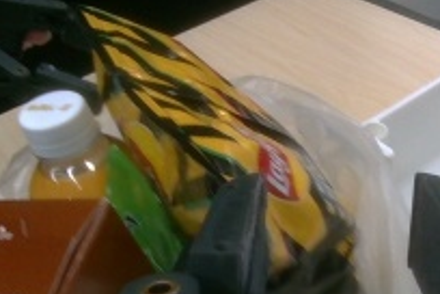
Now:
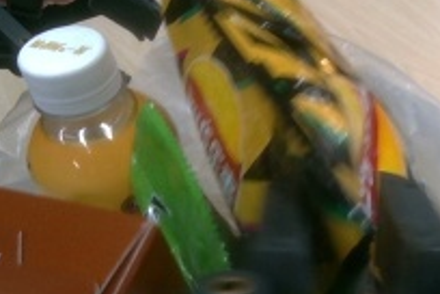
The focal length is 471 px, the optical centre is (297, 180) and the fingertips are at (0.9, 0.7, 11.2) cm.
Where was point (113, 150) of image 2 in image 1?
[94, 181]
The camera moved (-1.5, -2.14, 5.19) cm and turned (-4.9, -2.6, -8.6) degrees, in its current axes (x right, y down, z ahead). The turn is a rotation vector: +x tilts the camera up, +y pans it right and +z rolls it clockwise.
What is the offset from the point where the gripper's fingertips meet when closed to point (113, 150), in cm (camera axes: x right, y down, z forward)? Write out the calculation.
Same point in image 1: (94, 181)
Lens distortion: small
Without the rotation = (94, 181) rotated by (4.9, 2.6, 8.6) degrees = (123, 113)
Disparity in y = 113 - 150 = -37 px
Pixels from centre = 113 - 180 = -67 px
Depth = (focal length * move down - pixels from centre * move ahead) / disparity = (471 * (-2.14) - (-67) * 5.19) / (-37) = (-1007.94 - (-347.73)) / (-37) = -660.21 / (-37) = 17.8 cm
Right of the camera = (x - centre x) * depth / focal length = (113 - 297) * 17.8 / 471 = -7.0 cm
Down from the camera = (y - centre y) * depth / focal length = (150 - 180) * 17.8 / 471 = -1.1 cm
Offset = (right, down, depth) - fingertips = (-7.0, -1.1, 17.8) - (0.9, 0.7, 11.2) = (-7.9, -1.8, 6.6) cm
Would the fingertips close on that exact spot? no
